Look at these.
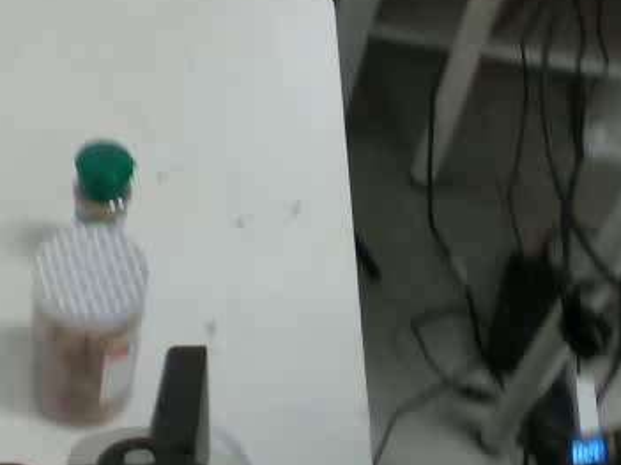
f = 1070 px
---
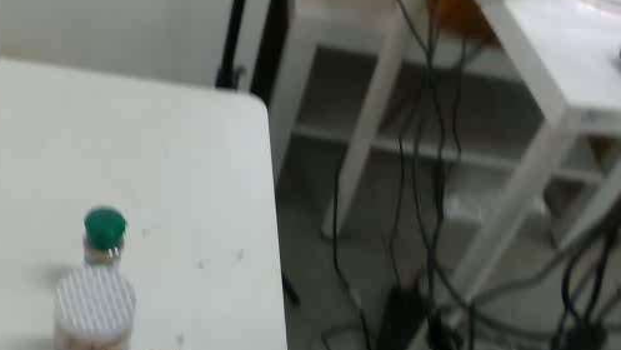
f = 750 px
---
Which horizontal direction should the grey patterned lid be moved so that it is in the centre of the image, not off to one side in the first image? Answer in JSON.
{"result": "right"}
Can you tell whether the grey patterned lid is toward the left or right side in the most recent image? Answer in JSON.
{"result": "left"}
